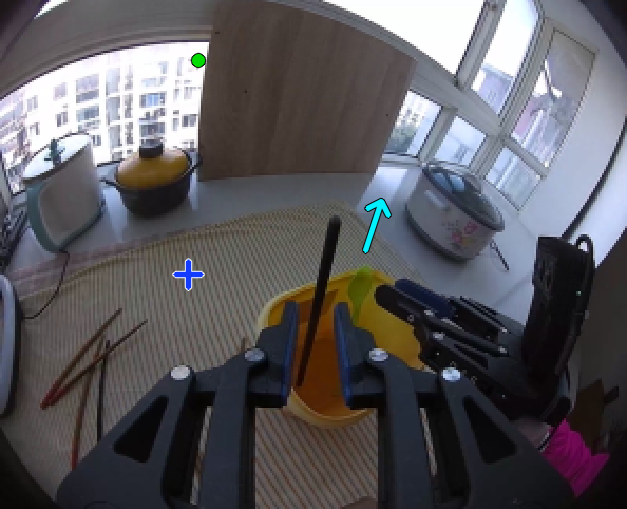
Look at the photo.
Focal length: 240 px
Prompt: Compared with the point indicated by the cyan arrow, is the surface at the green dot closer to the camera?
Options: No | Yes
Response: Yes

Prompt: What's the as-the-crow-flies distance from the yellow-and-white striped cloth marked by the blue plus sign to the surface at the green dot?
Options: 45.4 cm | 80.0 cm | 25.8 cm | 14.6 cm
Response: 45.4 cm

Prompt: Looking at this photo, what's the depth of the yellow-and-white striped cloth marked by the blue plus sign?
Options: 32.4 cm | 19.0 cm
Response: 32.4 cm

